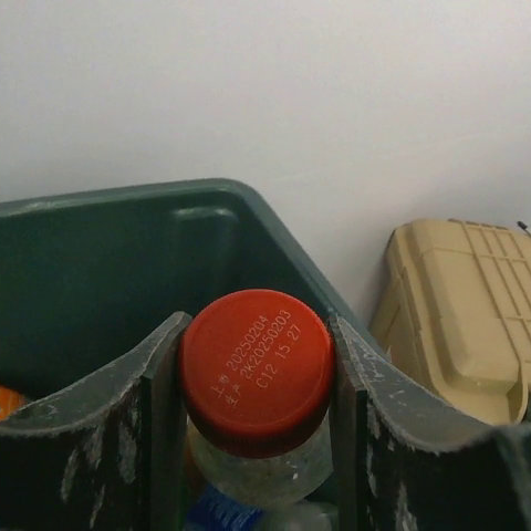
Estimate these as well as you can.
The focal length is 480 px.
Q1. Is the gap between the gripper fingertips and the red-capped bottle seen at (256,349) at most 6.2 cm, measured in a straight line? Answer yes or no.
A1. yes

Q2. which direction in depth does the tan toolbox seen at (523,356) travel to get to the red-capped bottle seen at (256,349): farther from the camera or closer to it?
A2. closer

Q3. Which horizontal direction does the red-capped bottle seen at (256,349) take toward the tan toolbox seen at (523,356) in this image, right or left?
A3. right

